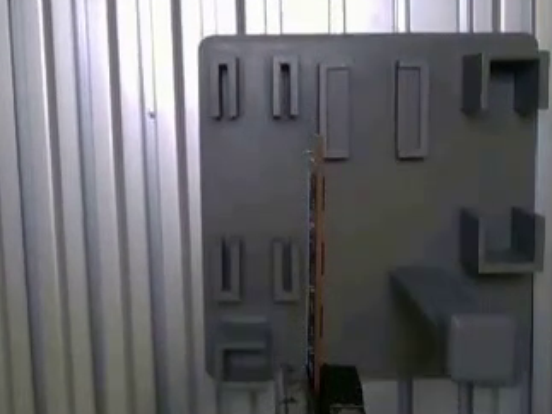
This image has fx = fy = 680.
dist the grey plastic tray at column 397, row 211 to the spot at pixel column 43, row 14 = 25.0 cm
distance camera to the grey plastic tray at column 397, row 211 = 41.9 cm
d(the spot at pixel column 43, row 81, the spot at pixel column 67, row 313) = 14.8 cm
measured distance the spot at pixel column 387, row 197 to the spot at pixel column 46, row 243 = 21.5 cm
